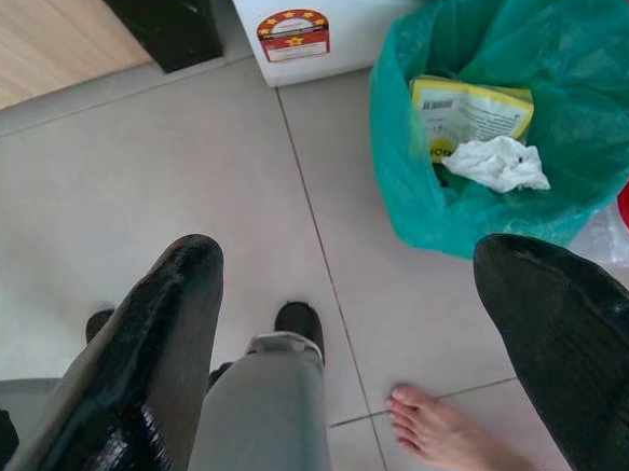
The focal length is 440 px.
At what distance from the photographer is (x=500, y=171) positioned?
0.403 metres

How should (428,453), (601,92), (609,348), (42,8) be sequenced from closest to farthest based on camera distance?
(609,348)
(601,92)
(42,8)
(428,453)

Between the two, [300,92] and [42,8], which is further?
[300,92]

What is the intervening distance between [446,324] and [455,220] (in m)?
0.300

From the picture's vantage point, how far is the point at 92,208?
2.205 feet

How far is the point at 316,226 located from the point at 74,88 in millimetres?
452

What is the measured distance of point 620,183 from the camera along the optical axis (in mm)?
368

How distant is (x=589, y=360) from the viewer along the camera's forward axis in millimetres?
67

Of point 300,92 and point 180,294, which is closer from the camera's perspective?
point 180,294

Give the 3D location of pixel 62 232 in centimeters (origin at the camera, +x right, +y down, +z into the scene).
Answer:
(-39.9, -0.5, 67.3)

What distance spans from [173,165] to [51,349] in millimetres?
340

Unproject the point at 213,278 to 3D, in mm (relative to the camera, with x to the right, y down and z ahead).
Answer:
(-22, 9, 94)

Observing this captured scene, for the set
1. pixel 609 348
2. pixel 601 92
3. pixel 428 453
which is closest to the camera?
pixel 609 348

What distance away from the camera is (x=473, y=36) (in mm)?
428

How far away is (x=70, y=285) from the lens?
666 mm

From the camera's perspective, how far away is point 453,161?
409 millimetres

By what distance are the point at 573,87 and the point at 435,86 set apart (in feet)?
0.413

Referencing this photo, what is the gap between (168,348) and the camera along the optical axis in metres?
0.065

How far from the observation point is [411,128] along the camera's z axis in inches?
14.97

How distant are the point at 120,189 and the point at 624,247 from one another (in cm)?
67.3

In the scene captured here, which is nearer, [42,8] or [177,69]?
[42,8]

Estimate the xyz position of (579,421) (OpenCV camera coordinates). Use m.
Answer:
(0.042, 0.030, 0.071)
